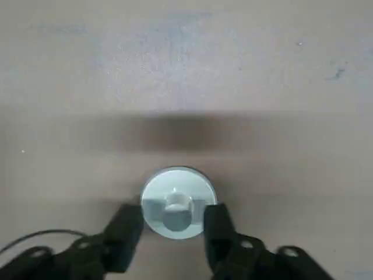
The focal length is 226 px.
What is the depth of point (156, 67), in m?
0.17
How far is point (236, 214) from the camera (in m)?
0.19
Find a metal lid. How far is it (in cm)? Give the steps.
Location: (177, 202)
Endpoints: (159, 233), (194, 169)
Span in pixels = √((194 − 159)² + (233 − 169)²) = 73 px
True span ≈ 5.9 cm
Distance = focal length × true span / span in pixels = 226 × 5.9 / 73 = 18.3 cm
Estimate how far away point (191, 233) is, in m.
0.18
